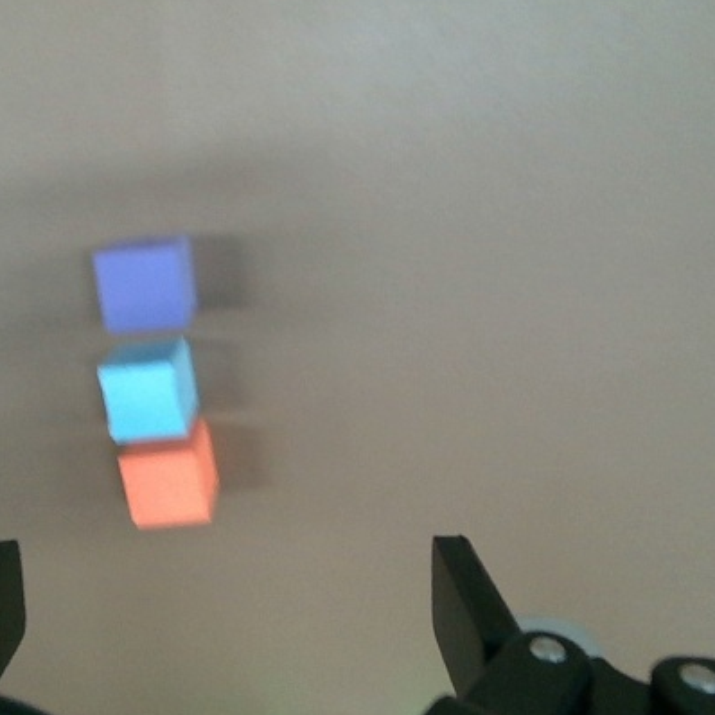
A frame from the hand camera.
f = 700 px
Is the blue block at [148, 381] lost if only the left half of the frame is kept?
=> no
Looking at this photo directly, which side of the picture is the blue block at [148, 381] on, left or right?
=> left
